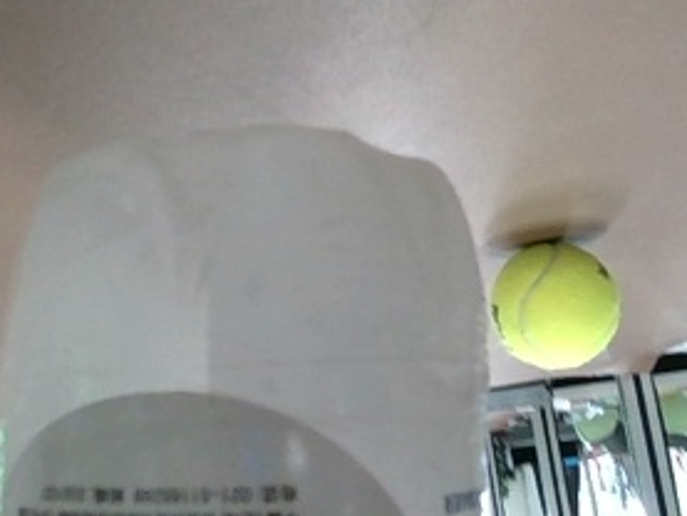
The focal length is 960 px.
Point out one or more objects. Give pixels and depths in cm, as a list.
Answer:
- small yellow ball (556, 306): 49.3 cm

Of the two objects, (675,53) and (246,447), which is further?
(675,53)

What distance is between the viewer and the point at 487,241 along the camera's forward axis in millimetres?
499

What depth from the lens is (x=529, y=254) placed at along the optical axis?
506mm

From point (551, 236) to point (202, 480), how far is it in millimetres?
423

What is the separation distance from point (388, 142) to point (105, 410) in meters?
0.23

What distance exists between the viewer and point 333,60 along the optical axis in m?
0.27

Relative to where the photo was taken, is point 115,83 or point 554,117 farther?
point 554,117

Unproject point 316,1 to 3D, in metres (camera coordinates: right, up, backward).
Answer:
(-0.007, 0.062, -0.232)

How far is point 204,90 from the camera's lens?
0.27 meters

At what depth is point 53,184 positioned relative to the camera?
131mm

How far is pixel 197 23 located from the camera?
0.770 feet

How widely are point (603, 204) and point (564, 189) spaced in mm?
43

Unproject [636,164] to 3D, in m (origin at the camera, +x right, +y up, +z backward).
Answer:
(0.121, 0.039, -0.403)

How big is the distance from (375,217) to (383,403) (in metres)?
0.02

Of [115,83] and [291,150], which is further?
[115,83]

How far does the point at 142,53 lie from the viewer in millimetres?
246

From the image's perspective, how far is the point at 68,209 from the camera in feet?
0.41
